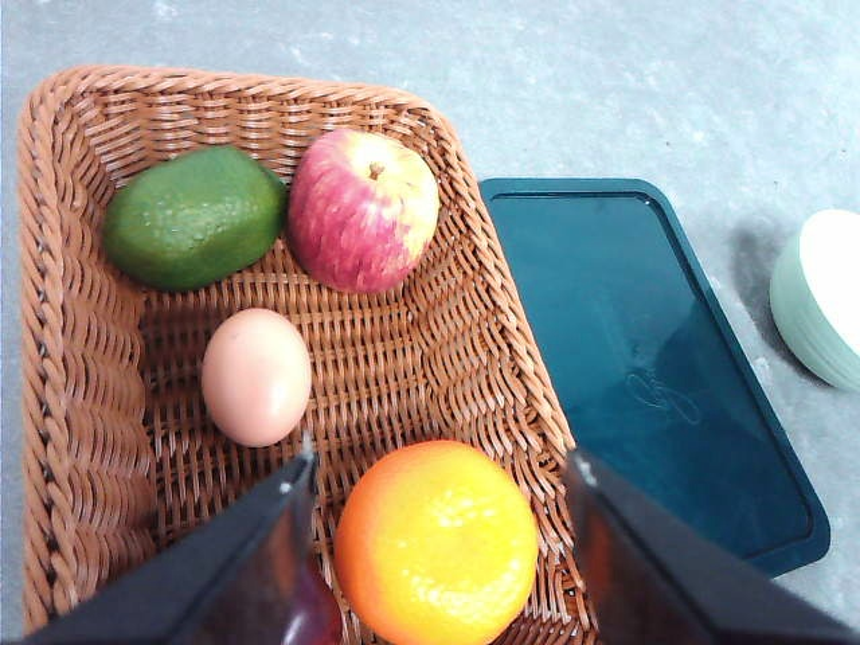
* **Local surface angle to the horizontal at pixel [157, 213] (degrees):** 25
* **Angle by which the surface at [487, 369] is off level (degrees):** 64
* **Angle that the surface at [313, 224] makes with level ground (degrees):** 75
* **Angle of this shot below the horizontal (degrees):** 56
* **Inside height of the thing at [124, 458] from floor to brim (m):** 0.054
